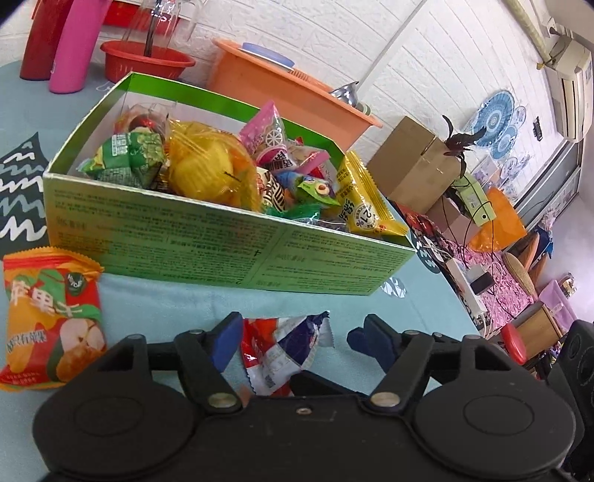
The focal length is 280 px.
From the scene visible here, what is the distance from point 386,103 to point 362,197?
609 millimetres

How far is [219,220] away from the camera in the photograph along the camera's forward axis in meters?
0.130

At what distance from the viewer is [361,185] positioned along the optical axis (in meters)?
0.222

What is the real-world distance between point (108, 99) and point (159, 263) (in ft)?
0.476

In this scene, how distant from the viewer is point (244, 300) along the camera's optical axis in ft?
0.592

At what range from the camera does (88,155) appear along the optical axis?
13.7cm

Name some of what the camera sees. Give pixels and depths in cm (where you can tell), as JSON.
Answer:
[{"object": "red-white-blue snack packet", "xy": [281, 352], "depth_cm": 13.2}, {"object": "pink packet", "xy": [267, 130], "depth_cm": 21.7}, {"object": "green cardboard box", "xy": [208, 244], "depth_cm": 14.1}, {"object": "bench", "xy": [178, 297], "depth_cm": 15.3}, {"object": "orange-red apple-print snack bag", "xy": [52, 318]}, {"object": "yellow packet", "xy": [364, 207], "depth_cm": 22.0}]

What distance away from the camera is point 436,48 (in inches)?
21.51

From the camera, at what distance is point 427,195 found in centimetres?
81.2

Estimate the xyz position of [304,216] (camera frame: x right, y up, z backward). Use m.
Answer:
(0.000, 0.025, -0.184)

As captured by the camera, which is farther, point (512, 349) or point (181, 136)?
point (512, 349)

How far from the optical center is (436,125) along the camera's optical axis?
2.574 feet

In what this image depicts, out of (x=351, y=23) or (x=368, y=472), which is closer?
(x=368, y=472)

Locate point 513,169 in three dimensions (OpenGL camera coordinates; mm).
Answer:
(1190, 482, -1188)

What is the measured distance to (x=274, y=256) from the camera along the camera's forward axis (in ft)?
0.549

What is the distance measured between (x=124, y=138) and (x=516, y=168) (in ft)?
5.777

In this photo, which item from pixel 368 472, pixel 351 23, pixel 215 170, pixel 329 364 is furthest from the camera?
pixel 351 23

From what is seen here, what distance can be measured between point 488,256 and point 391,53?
112.3cm
